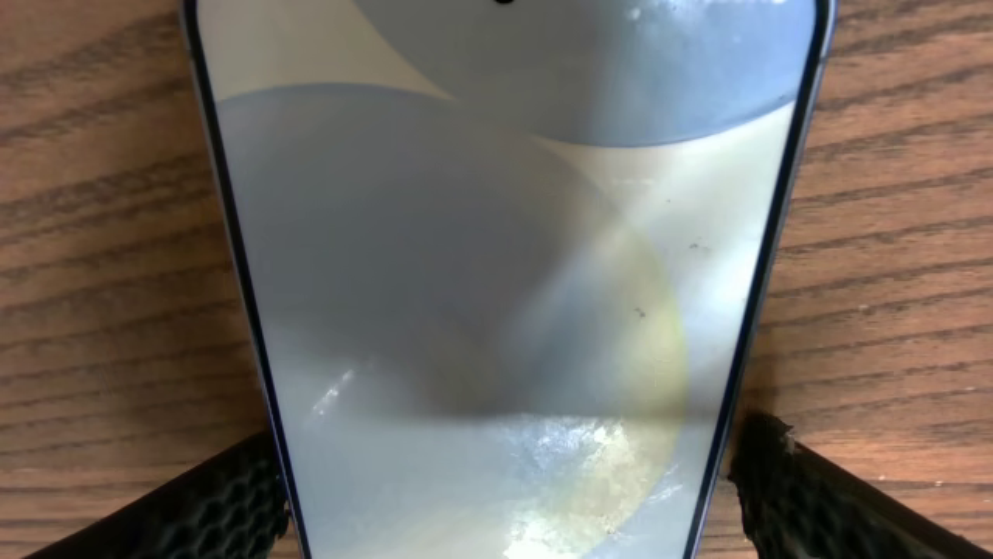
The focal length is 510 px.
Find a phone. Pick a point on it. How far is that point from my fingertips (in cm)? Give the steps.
Where the fingertips would meet: at (492, 459), depth ~ 9.5 cm
Phone: at (505, 163), depth ~ 6.5 cm
Forward = object depth - fingertip depth = 6.5 - 9.5 = -3.0 cm
Right of the fingertips ~ 0.2 cm
Down from the fingertips ~ -4.9 cm
Straight-line distance = sqrt(forward**2 + right**2 + down**2) = sqrt((-3.0)**2 + 0.2**2 + (-4.9)**2) = 5.7 cm
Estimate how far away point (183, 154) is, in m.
0.073
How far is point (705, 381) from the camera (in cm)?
8.2
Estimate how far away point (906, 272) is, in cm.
8.0
